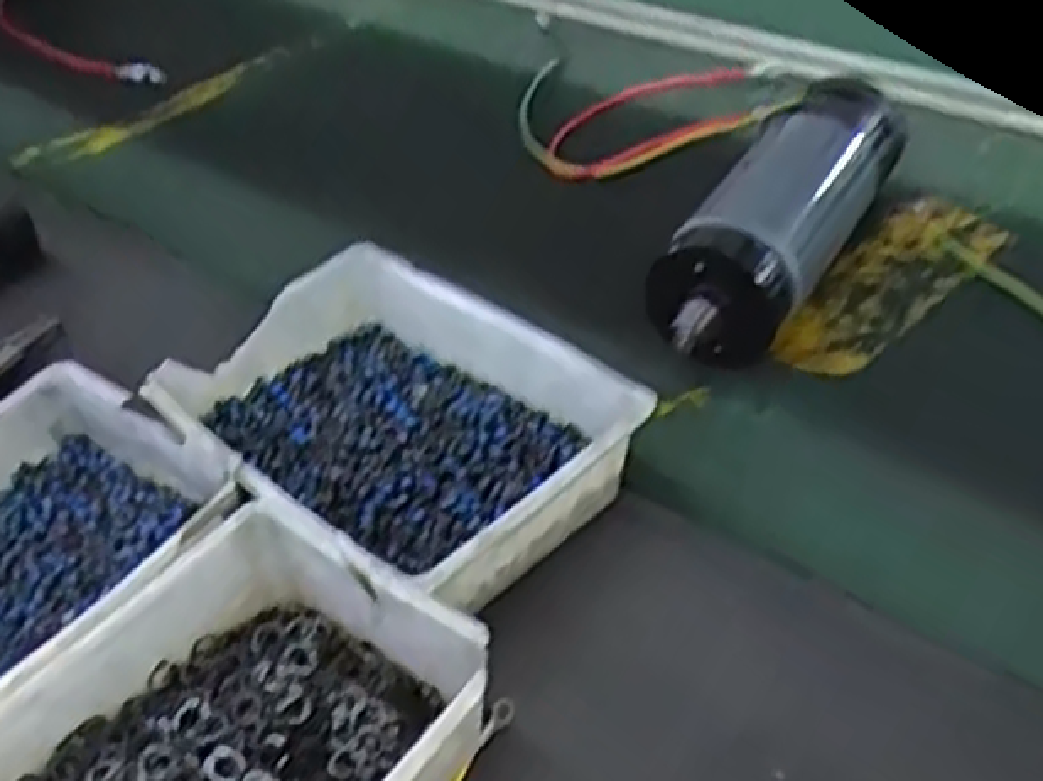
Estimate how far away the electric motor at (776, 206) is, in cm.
64.2
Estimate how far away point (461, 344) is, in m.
0.512
